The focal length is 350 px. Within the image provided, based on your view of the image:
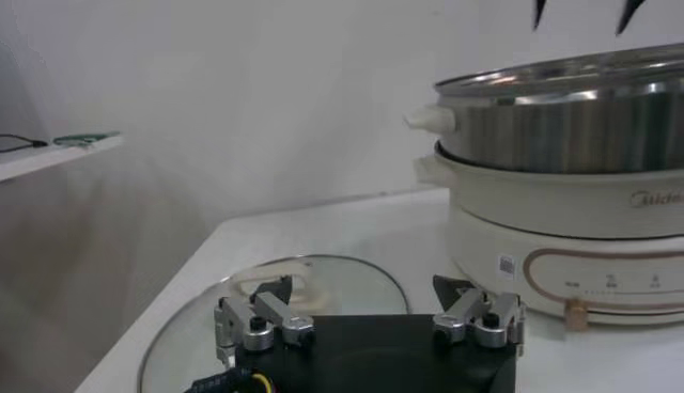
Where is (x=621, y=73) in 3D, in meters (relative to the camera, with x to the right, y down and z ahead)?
(0.185, -0.085, 0.232)

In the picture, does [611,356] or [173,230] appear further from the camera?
[173,230]

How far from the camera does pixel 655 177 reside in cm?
24.7

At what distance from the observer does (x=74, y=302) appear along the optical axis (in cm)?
82.4

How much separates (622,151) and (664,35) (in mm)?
564

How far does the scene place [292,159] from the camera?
704 millimetres

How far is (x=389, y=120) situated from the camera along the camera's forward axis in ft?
2.217

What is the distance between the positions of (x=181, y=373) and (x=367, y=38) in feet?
1.891

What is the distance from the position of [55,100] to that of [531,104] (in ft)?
2.684

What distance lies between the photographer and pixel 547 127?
0.266 meters

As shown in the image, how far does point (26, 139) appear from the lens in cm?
67.6

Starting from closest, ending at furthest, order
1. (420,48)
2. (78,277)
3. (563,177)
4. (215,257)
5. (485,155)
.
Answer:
(563,177) < (485,155) < (215,257) < (420,48) < (78,277)

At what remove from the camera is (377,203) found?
0.695 metres

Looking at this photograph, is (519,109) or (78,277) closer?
(519,109)

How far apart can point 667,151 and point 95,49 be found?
825mm

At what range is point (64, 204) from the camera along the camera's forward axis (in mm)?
740

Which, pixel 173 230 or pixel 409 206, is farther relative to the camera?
pixel 173 230

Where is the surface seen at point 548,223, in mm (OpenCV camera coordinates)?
(171, 20, 294)

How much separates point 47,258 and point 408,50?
89.8 cm

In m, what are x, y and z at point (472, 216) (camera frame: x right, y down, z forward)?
(0.131, 0.017, 0.359)

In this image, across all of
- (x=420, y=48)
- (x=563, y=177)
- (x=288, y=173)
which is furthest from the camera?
(x=288, y=173)

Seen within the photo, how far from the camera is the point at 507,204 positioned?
31.5cm

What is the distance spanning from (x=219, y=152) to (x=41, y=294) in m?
0.573
